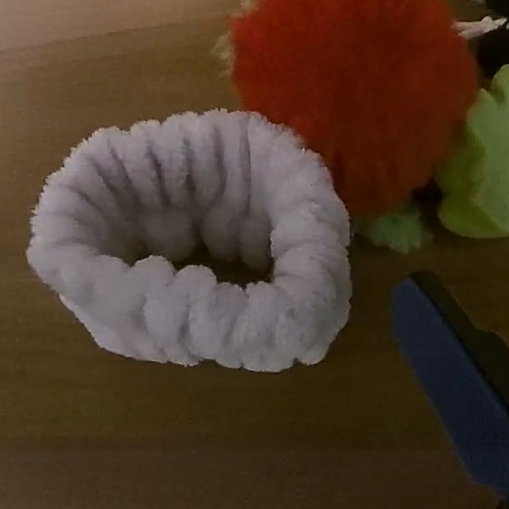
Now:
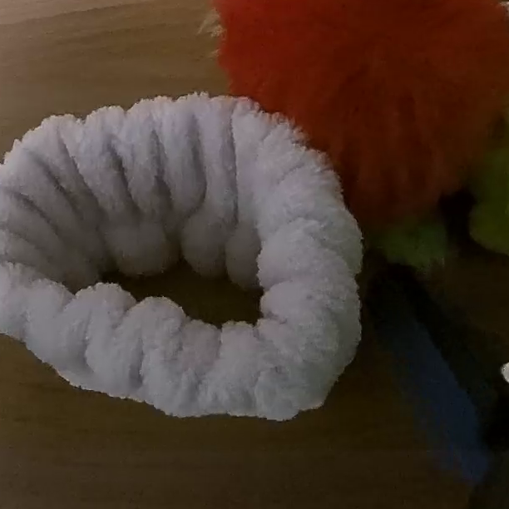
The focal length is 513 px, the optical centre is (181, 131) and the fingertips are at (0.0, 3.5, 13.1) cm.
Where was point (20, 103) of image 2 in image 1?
[42, 119]
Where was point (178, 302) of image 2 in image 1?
[211, 269]
